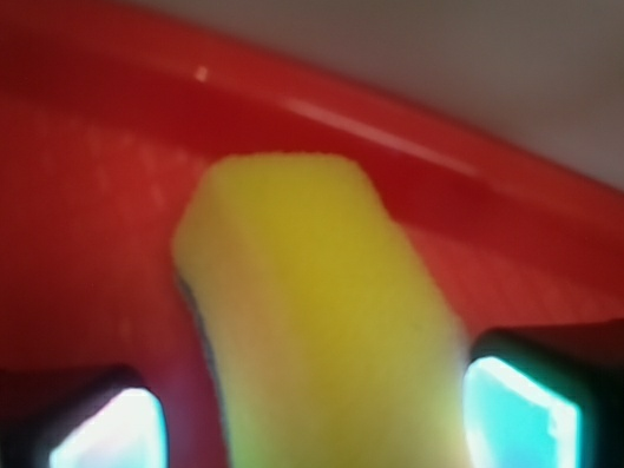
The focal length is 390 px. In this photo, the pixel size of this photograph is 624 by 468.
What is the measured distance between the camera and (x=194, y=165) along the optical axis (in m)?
0.088

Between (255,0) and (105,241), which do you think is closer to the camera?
(105,241)

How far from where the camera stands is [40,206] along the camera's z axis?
0.256ft

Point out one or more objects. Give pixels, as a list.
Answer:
- green sponge (317,333)

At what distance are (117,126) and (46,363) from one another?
0.052 m

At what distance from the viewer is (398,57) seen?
0.109 m

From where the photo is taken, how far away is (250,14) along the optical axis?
0.100 meters

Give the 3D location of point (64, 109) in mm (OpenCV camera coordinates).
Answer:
(-55, -28, 84)

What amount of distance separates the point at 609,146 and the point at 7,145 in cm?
17.0

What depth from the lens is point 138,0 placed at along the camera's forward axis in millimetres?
94

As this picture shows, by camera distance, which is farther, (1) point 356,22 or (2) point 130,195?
(1) point 356,22

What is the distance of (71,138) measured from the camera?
0.271 feet

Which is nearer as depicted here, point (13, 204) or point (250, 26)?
point (13, 204)

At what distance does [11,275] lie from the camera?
0.074m

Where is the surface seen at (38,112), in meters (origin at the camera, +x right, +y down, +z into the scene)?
(-0.061, -0.027, 0.082)

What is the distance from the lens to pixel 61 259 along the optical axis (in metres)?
0.077

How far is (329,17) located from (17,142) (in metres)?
0.084

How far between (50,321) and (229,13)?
84 millimetres
